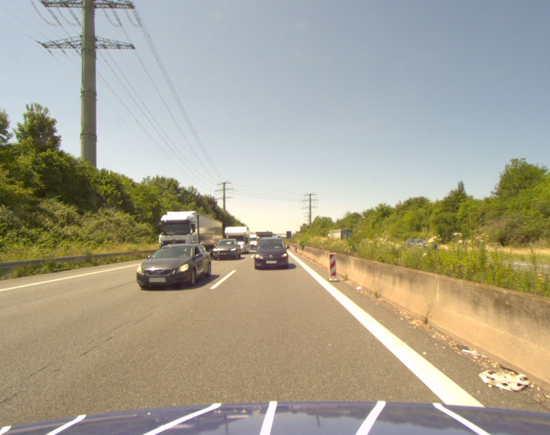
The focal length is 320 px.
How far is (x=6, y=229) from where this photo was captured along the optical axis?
20221 millimetres

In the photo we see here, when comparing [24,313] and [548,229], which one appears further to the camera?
[548,229]

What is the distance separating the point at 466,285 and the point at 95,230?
109 ft

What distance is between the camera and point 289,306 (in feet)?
25.2

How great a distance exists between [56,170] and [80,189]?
16.1 feet

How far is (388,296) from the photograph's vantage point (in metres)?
7.34

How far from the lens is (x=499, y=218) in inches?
1534

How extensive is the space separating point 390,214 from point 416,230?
20.6m

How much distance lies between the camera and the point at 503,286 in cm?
458

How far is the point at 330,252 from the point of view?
15.7 meters

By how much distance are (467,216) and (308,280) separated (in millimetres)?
41904

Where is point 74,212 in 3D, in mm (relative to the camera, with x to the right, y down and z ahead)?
(-19778, -381, 31548)

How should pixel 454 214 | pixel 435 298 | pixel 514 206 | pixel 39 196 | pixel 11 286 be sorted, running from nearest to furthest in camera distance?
pixel 435 298, pixel 11 286, pixel 39 196, pixel 514 206, pixel 454 214

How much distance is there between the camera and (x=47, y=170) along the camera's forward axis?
33360 mm

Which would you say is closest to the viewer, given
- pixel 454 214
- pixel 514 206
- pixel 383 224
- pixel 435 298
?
pixel 435 298

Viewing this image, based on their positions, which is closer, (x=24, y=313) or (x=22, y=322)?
(x=22, y=322)

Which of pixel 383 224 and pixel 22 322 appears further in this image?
pixel 383 224

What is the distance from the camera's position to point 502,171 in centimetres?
5524

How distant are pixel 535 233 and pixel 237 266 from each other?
1169 inches

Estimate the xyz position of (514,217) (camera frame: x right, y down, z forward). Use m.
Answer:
(27.64, 0.18, 37.07)

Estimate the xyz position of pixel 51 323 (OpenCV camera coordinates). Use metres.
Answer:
(-4.78, 2.28, 6.65)

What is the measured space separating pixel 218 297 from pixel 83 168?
39.3m

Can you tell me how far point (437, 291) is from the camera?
5303 mm
